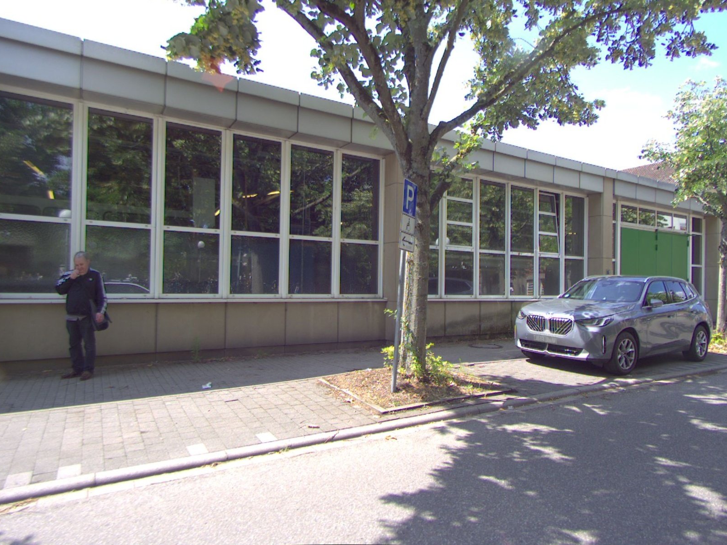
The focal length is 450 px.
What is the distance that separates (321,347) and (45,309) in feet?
15.8

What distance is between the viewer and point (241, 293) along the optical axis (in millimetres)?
9582

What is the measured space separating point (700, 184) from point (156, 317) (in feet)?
39.9

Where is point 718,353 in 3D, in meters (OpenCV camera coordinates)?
(7.65, 1.68, 9.87)

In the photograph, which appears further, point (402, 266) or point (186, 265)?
point (186, 265)

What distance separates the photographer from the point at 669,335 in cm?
859

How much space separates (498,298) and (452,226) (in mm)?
2161

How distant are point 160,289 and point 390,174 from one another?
524 centimetres

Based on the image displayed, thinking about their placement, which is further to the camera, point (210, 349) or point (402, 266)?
point (210, 349)

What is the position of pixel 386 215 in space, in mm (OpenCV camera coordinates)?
(515, -1224, 9936)

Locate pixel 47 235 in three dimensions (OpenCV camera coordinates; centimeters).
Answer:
(-491, -55, 681)

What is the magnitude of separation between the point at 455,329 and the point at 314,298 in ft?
12.9

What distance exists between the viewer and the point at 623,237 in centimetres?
1546

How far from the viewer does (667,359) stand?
9.02 meters

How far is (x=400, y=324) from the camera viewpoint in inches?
246

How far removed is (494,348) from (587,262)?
620 cm

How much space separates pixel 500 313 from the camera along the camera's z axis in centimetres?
1199

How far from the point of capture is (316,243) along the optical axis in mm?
10732

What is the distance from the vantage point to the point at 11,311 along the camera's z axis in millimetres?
6450

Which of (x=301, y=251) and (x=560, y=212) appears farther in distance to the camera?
(x=560, y=212)

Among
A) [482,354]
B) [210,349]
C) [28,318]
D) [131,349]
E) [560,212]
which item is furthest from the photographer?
[560,212]

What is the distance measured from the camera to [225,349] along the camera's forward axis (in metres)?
8.17

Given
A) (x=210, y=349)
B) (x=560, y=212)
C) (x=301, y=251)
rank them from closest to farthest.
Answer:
1. (x=210, y=349)
2. (x=301, y=251)
3. (x=560, y=212)
